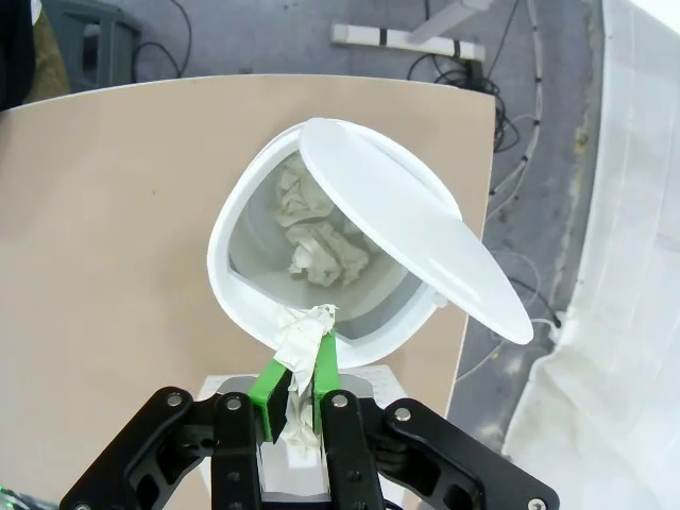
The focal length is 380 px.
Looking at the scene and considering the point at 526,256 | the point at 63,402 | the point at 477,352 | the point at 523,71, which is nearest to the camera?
the point at 63,402

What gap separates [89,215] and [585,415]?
1633 mm

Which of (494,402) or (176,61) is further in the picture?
(494,402)

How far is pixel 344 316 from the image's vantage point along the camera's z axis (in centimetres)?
28.0

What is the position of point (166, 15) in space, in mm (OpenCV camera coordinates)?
(-535, -765, 930)

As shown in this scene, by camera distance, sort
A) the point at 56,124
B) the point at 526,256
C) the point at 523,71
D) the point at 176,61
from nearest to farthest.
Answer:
the point at 56,124 < the point at 176,61 < the point at 523,71 < the point at 526,256

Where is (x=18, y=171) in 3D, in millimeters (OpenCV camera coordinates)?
(-310, -90, 272)

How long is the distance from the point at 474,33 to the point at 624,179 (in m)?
0.73

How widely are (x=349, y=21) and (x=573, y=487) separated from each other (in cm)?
192.4

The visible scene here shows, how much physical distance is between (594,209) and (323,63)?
44.57 inches

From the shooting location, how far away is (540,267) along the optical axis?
4.671ft

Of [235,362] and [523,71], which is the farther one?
[523,71]

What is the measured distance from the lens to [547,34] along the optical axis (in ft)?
3.59

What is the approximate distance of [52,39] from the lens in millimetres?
452

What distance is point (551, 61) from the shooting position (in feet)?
3.71

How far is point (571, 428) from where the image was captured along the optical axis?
1.30 meters

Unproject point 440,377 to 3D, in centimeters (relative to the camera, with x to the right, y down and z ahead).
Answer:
(11.3, 12.8, 41.6)

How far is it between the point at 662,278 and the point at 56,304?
1.46 meters

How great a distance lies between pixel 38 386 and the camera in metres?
0.36

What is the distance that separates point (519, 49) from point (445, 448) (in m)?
1.43

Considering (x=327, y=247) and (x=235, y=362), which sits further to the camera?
(x=235, y=362)

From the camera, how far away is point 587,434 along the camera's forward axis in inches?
47.41

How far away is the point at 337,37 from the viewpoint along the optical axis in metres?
1.02
